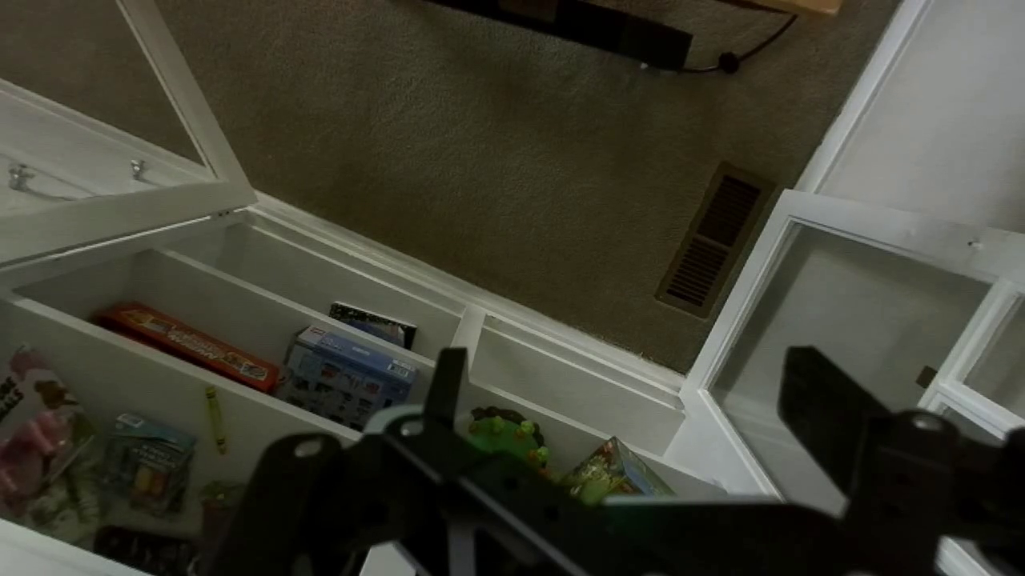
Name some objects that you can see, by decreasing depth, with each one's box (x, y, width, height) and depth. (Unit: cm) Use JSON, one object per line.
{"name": "brown floor vent", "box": [656, 162, 119, 156], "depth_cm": 124.2}
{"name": "red board game box", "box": [96, 302, 183, 91], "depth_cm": 94.6}
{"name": "green toy", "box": [468, 406, 81, 69], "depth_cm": 94.4}
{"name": "blue box", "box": [275, 326, 142, 105], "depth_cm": 92.3}
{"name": "blue box", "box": [101, 413, 95, 103], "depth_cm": 68.9}
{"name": "pink toy package", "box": [0, 345, 95, 170], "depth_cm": 67.6}

